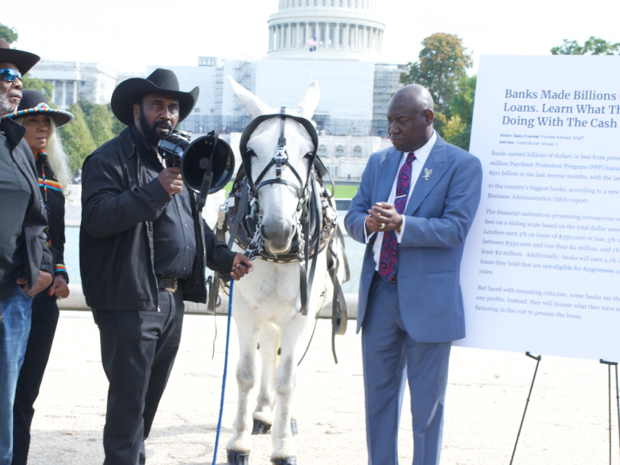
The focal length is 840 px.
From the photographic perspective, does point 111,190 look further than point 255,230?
No

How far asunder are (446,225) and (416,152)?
55 centimetres

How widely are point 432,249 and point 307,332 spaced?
216 cm

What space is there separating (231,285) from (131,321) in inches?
50.7

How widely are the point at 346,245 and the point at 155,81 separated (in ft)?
77.3

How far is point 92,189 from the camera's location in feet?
14.4

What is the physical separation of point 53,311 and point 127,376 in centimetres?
66

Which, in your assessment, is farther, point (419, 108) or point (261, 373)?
point (261, 373)

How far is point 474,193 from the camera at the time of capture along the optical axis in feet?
15.0

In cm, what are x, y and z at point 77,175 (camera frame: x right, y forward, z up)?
(-2014, 7262, 489)

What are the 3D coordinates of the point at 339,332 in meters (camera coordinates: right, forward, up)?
(0.22, 6.18, -0.74)

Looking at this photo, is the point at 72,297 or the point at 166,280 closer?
the point at 166,280

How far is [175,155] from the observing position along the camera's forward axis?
14.1ft

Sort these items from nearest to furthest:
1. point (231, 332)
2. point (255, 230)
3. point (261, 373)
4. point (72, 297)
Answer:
point (255, 230) < point (261, 373) < point (231, 332) < point (72, 297)

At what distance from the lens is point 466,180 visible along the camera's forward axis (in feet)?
15.0

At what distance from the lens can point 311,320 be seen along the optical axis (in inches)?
244

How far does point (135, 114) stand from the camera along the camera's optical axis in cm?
467

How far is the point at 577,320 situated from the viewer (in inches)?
176

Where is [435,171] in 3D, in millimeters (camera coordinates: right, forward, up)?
(693, 4670, 338)

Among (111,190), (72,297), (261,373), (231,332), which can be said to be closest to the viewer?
(111,190)

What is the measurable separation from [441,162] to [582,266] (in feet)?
3.06

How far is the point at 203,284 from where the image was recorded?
4.74m

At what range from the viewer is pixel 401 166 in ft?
15.9
